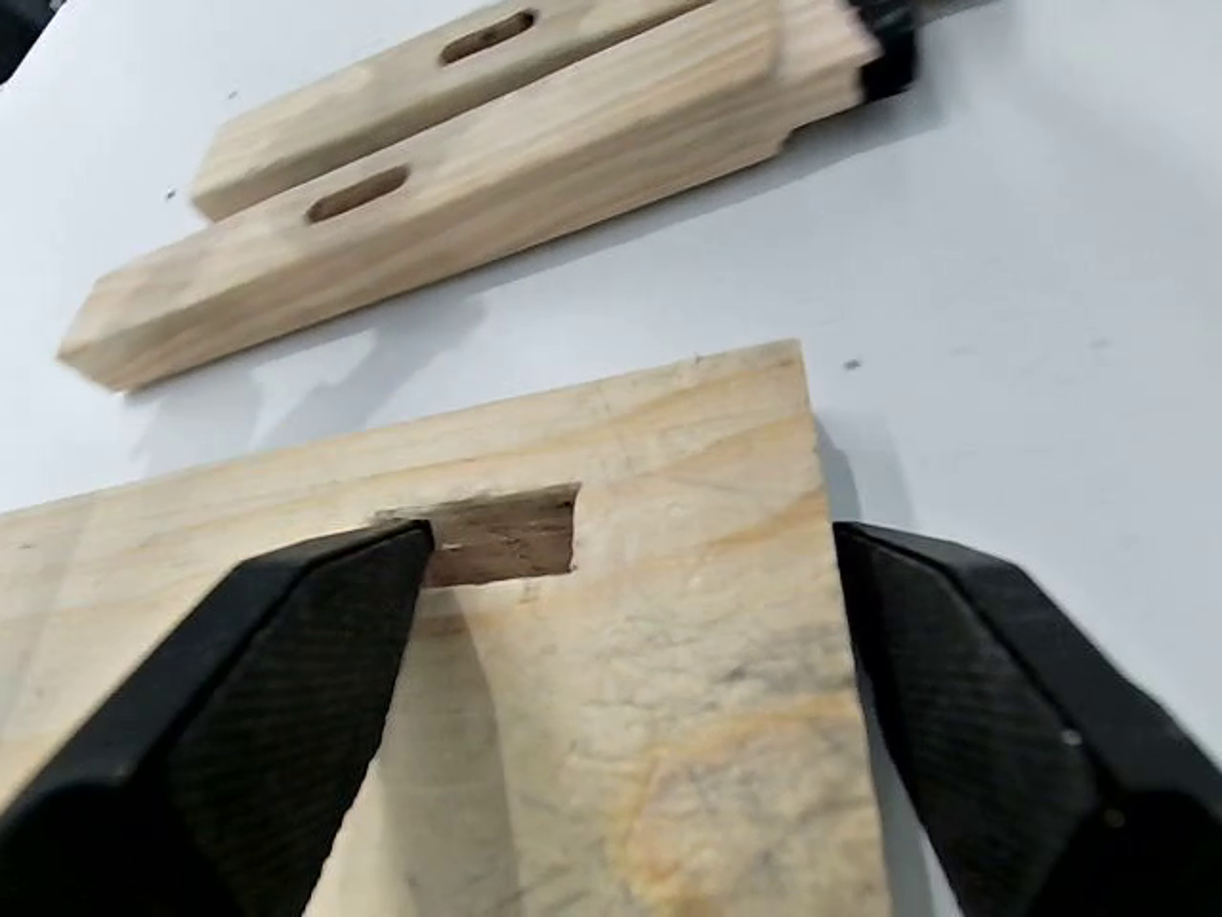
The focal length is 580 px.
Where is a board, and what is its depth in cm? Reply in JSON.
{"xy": [694, 100], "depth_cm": 12.7}
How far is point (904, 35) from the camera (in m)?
0.123
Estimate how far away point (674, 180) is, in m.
0.140
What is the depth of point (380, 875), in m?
0.079
